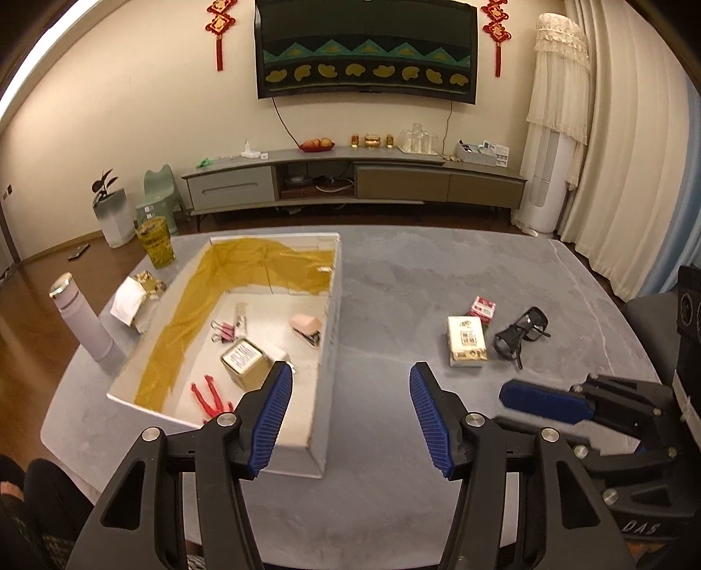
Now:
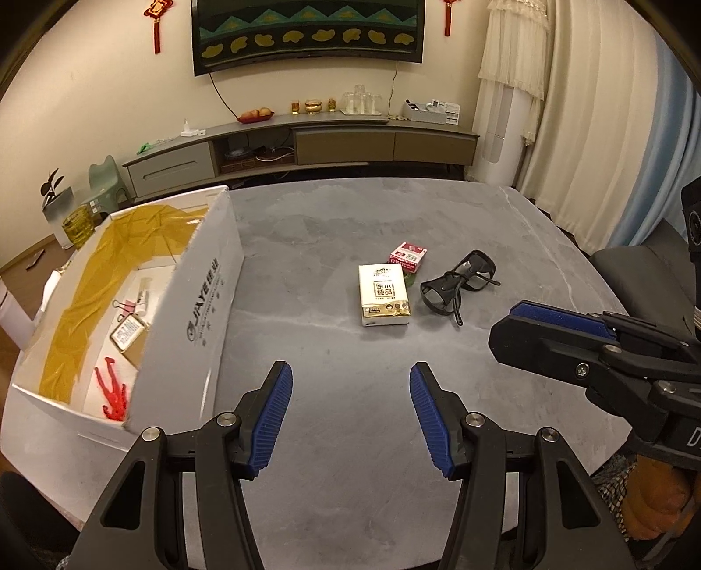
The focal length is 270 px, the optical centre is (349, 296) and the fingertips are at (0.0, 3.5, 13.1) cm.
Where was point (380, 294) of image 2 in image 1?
[465, 342]
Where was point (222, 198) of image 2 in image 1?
[339, 246]
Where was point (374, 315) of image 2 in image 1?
[461, 359]
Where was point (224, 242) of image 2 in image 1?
[339, 286]
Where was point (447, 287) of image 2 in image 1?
[513, 338]
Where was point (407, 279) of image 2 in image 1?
[483, 330]
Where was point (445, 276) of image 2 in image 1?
[510, 328]
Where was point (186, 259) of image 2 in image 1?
[329, 305]
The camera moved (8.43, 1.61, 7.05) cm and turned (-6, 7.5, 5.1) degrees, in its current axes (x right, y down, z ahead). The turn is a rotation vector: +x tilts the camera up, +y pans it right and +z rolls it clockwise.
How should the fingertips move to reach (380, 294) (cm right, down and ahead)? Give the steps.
Same point in image 1: (465, 342)
Lens distortion: too large to triangulate
Depth ≈ 29.8 cm
Right of the camera = (x − centre x) × depth ÷ focal length = (380 − 349) × 29.8 ÷ 270 = 3.4 cm
Down from the camera = (y − centre y) × depth ÷ focal length = (294 − 296) × 29.8 ÷ 270 = -0.2 cm
From the fingertips = (right, down, depth) − fingertips = (3.4, -0.2, 29.8) − (0.0, 3.5, 13.1) = (3.4, -3.7, 16.7) cm
Is that point where the fingertips would close? no
